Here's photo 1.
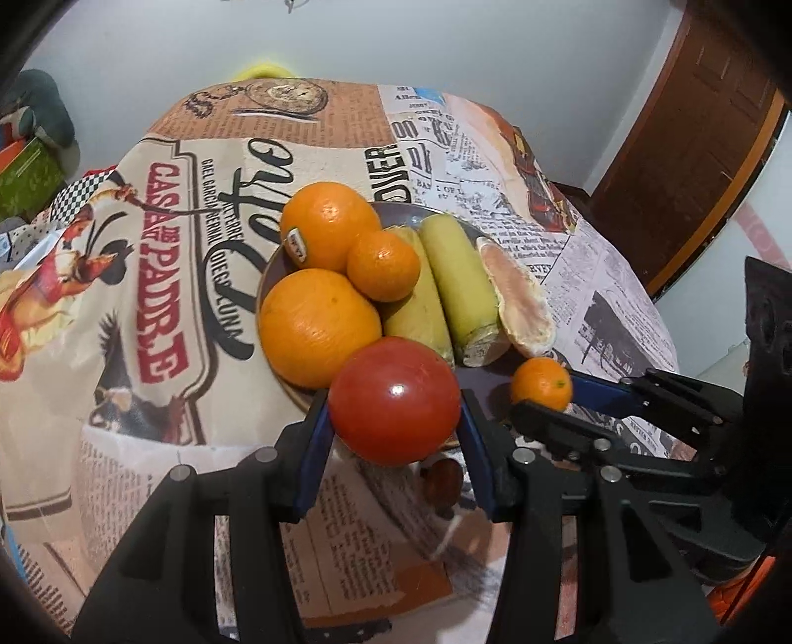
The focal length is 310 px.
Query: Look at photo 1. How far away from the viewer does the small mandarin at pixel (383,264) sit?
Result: 143 mm
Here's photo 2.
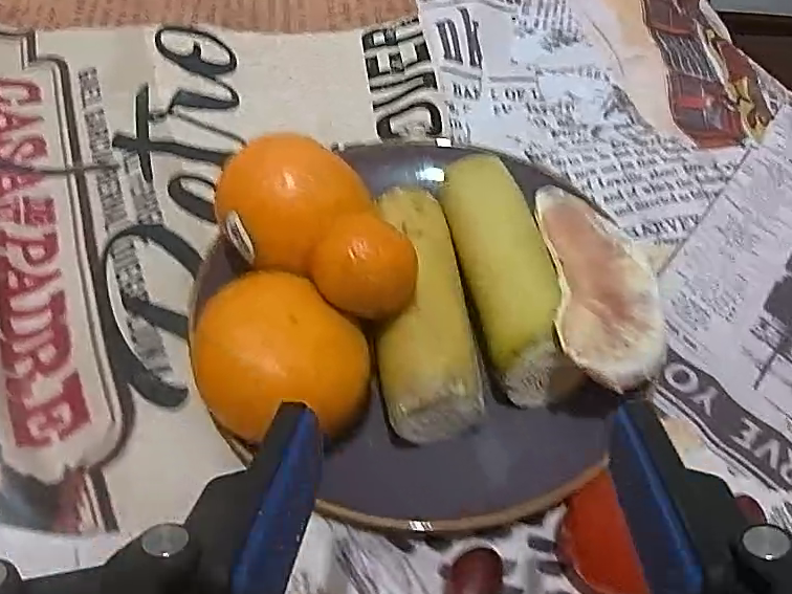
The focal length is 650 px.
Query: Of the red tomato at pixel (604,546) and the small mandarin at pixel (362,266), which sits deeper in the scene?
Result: the small mandarin
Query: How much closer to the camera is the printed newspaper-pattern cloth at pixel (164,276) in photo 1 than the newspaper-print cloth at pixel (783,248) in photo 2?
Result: 154 mm
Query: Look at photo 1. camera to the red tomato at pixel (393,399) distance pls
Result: 89 mm
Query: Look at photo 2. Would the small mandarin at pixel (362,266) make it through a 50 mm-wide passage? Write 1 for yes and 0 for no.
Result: 1
